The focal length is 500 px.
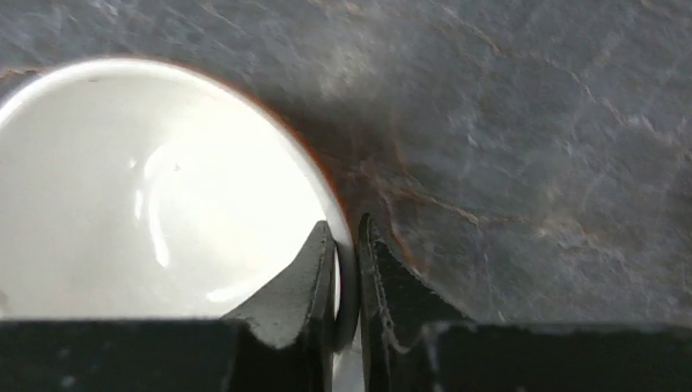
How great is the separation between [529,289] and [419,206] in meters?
0.046

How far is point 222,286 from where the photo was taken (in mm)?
184

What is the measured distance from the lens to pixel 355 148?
0.588 ft

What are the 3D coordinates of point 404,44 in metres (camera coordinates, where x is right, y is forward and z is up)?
(0.020, 0.170, 0.052)

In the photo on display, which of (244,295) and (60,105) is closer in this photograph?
(60,105)

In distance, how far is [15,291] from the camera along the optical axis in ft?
0.517

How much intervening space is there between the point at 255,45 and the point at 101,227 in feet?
0.278

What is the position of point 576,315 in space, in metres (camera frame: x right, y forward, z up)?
(0.077, 0.166, -0.039)

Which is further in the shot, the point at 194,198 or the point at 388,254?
the point at 194,198

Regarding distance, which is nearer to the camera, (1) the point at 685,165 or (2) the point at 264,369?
(2) the point at 264,369

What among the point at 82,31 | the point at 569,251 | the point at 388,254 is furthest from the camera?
the point at 82,31

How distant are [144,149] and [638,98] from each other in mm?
163

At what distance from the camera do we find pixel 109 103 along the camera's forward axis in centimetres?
15.0

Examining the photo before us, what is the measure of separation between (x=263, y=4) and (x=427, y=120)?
75mm

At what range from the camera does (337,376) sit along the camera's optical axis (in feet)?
0.281

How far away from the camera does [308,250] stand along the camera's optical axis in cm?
11.6

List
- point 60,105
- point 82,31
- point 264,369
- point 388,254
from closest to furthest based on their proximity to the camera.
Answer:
point 264,369, point 388,254, point 60,105, point 82,31

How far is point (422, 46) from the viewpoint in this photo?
0.168 m

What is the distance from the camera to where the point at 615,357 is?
1.29 inches

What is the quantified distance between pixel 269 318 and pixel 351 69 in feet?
0.385

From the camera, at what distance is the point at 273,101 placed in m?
0.186

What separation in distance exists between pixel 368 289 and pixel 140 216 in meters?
0.118

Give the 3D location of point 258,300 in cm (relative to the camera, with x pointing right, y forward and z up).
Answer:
(-1.5, 8.8, -1.8)
